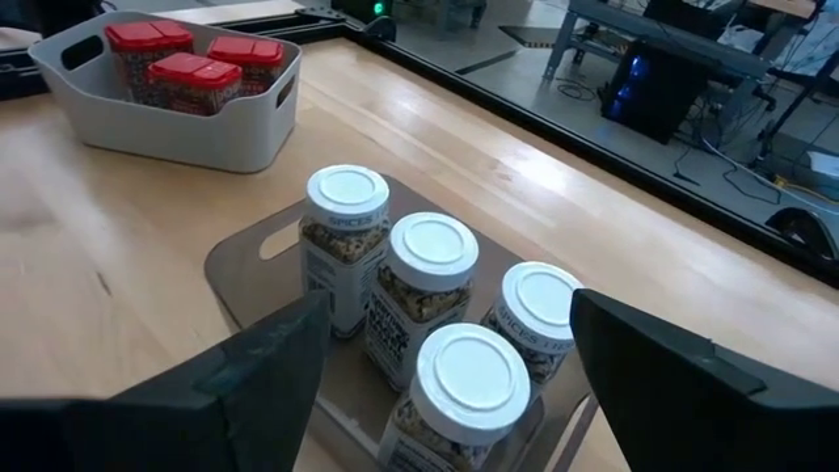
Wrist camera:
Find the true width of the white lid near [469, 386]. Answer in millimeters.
43

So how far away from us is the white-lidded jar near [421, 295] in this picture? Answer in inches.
8.3

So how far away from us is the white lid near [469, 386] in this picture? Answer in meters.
0.158

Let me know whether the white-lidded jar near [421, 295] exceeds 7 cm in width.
No

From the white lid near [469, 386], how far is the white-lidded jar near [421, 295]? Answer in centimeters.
6.1

